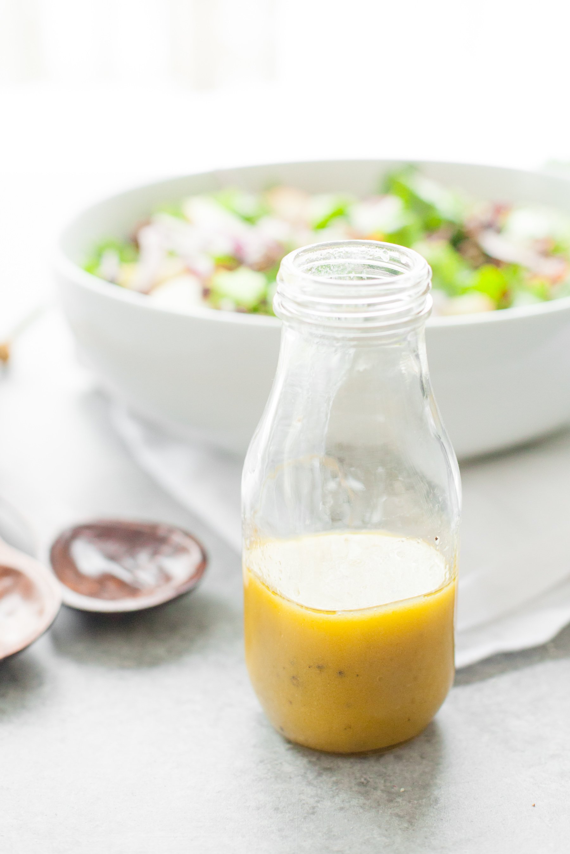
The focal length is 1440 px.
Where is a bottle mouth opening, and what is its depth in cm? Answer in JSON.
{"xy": [354, 284], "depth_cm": 38.3}
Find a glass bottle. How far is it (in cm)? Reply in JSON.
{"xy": [349, 509], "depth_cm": 44.1}
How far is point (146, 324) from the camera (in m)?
0.521
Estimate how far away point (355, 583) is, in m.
0.422
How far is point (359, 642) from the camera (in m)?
0.415
